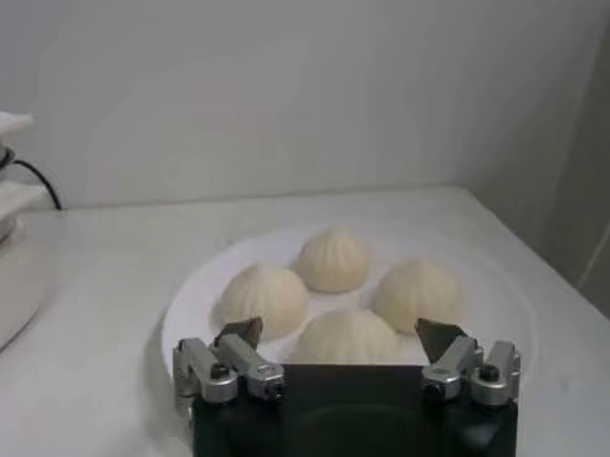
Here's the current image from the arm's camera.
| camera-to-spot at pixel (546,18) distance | 0.557 m |
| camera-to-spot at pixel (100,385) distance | 0.336 m |
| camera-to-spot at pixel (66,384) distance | 0.339 m |
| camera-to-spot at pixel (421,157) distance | 0.646 m |
